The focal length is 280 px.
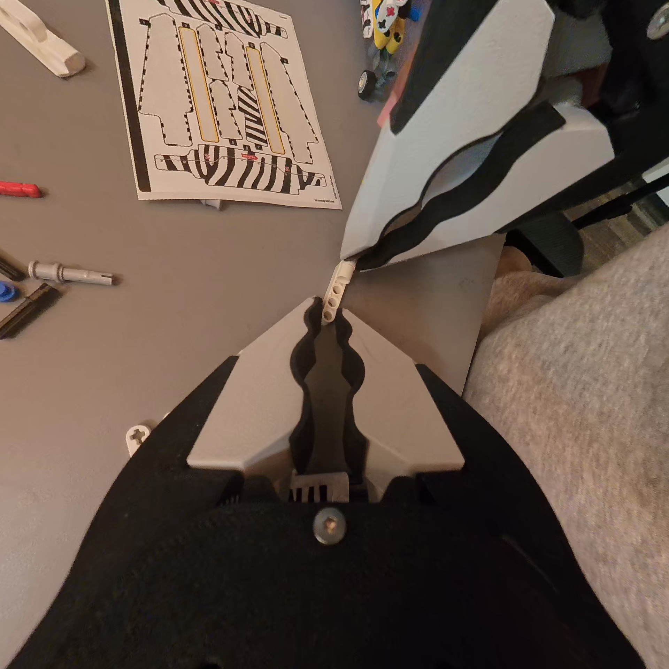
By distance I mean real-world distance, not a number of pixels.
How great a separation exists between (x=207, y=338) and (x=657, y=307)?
228 mm

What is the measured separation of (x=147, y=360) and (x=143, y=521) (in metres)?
0.079

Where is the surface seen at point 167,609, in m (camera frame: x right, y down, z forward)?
(-0.024, 0.040, 0.041)

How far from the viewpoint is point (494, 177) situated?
0.104m

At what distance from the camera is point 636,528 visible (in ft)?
0.361

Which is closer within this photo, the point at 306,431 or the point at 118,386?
the point at 306,431

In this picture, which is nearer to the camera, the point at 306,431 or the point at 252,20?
the point at 306,431

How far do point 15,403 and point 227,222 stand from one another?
0.109m

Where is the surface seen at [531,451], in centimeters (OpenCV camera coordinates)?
(9.6, 5.7, 13.7)

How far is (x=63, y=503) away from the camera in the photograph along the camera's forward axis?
9.8 centimetres

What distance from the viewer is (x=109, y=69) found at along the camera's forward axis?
0.135m

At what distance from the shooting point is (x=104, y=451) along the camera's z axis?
0.105m

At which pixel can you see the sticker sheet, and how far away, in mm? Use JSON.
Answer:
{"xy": [224, 105], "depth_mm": 154}

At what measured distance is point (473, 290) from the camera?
0.669ft

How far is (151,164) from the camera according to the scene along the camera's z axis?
0.429ft

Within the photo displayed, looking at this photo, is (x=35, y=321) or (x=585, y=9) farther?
(x=35, y=321)

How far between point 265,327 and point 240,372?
52mm

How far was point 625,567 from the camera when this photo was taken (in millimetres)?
106
